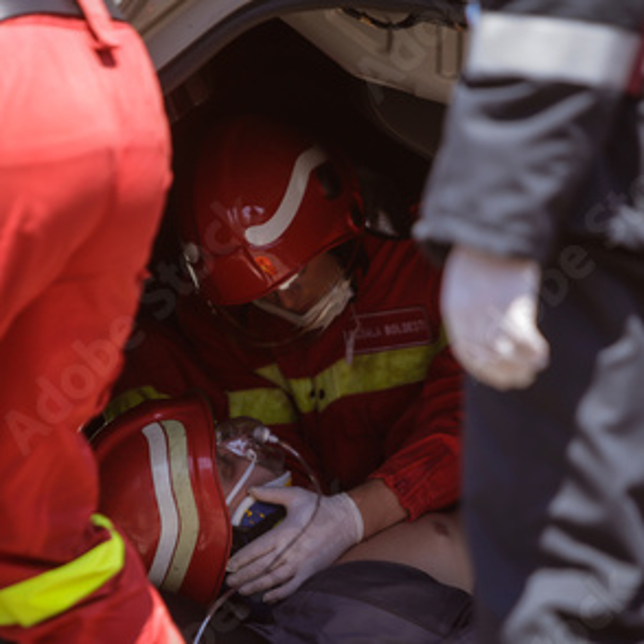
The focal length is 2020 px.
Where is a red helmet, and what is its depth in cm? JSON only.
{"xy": [174, 491], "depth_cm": 284.1}
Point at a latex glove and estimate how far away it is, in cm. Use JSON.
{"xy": [493, 316], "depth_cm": 192.6}
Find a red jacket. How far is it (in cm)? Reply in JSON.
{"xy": [331, 377], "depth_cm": 313.1}
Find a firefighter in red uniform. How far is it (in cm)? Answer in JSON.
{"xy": [305, 345], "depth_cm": 313.5}
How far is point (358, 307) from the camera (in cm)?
315.5
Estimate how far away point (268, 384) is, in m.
3.169
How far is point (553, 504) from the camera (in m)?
1.978
